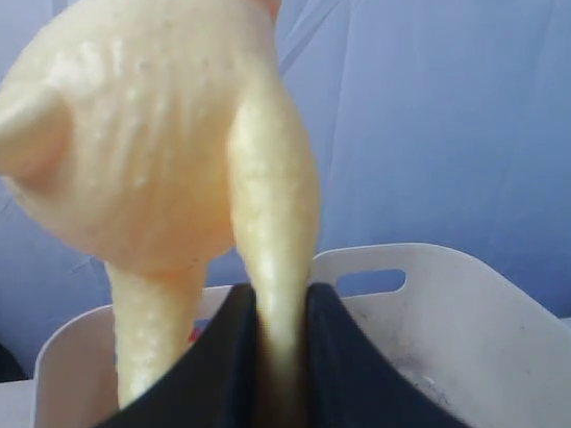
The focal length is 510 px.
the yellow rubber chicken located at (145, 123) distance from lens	9.6cm
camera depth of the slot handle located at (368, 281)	60.1cm
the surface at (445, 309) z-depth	50.8cm
